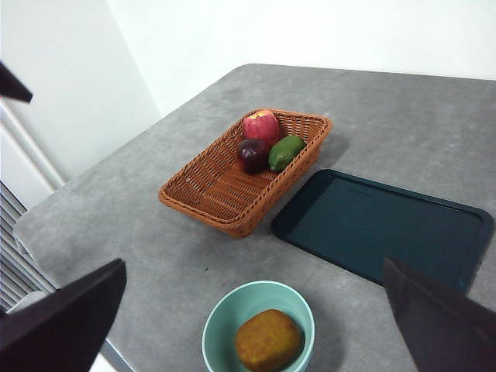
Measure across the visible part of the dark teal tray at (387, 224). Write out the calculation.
Real size ≈ 27.2 cm
Opposite edges: (283, 208), (481, 260)
Apparent size = √((481 − 283)² + (260 − 208)²) = 205 px
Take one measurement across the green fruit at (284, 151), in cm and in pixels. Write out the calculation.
Real size ≈ 7.6 cm
Opposite edges: (269, 167), (299, 136)
Apparent size = √((299 − 269)² + (167 − 136)²) = 43 px
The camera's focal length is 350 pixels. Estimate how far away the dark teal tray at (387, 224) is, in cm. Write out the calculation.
Distance from the camera = focal length × real size ÷ apparent size = 350 × 27.2 ÷ 205 = 46.4 cm
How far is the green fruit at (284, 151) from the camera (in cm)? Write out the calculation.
Distance from the camera = focal length × real size ÷ apparent size = 350 × 7.6 ÷ 43 = 61.9 cm
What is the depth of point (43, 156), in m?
1.368
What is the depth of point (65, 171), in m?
1.466
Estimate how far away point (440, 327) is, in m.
0.090
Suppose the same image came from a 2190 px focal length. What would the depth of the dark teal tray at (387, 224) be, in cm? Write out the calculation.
Distance from the camera = focal length × real size ÷ apparent size = 2190 × 27.2 ÷ 205 = 290.6 cm
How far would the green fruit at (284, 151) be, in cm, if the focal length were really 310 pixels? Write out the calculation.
Distance from the camera = focal length × real size ÷ apparent size = 310 × 7.6 ÷ 43 = 54.8 cm
